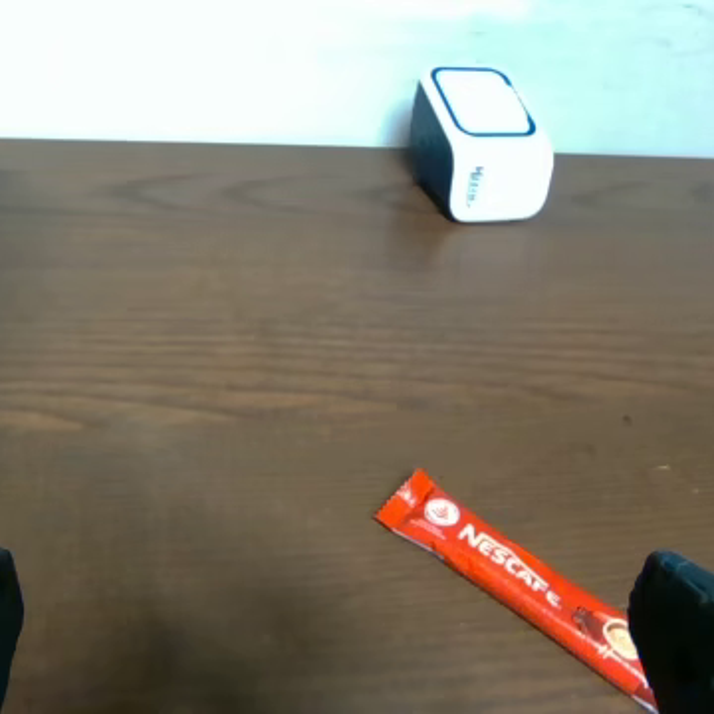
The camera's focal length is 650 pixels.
| closer to fingertips, the long red snack wrapper near column 421, row 514 vs the white barcode scanner near column 482, row 157 | the long red snack wrapper |
